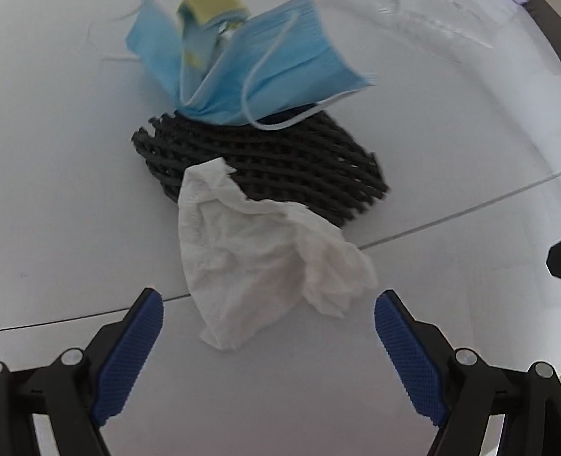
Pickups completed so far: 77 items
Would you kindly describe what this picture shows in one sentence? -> A gripper with two blue-padded fingertips is over a pale surface holding a crumpled white tissue-like piece, a black ridged item and a light blue face mask.
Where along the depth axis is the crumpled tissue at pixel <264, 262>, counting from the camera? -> 14 cm.
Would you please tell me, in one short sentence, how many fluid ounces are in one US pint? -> There are 16 US fluid ounces in one US pint.
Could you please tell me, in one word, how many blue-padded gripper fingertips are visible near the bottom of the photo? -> Two
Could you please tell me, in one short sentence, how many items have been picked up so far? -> So far, 77 items have been picked up.
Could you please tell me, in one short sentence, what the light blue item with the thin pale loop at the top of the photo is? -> It appears to be a disposable face mask.
